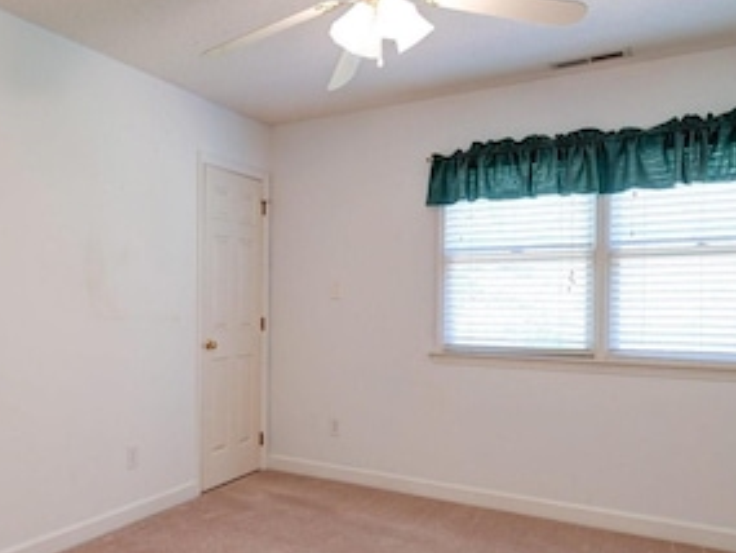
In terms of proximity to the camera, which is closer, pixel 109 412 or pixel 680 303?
pixel 109 412

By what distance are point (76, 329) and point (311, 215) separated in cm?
203

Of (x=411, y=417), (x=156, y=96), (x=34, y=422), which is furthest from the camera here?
(x=411, y=417)

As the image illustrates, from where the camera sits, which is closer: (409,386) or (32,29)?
(32,29)

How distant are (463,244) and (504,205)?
1.05 ft

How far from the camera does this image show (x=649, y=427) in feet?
12.9

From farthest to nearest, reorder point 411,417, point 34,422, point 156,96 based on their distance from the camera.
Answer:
1. point 411,417
2. point 156,96
3. point 34,422

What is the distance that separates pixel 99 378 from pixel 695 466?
3.08 meters

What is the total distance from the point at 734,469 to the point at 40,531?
11.2ft

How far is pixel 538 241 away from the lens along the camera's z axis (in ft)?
13.8

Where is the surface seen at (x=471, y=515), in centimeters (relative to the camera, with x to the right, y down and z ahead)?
(53, 138, 403)

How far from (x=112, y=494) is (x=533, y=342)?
100 inches

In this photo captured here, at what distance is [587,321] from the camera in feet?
13.4

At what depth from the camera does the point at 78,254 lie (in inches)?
123

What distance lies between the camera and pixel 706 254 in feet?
12.8

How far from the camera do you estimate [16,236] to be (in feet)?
9.09

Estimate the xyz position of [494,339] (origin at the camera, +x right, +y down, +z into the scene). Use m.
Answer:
(0.68, 0.39, 4.27)

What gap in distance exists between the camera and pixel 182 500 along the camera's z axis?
3.83m

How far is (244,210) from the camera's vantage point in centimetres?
454

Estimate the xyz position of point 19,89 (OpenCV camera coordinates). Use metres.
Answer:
(-1.60, -0.87, 2.81)

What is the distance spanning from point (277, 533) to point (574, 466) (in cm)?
170

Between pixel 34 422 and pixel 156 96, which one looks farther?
pixel 156 96

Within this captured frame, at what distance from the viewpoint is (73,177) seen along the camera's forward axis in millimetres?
3095
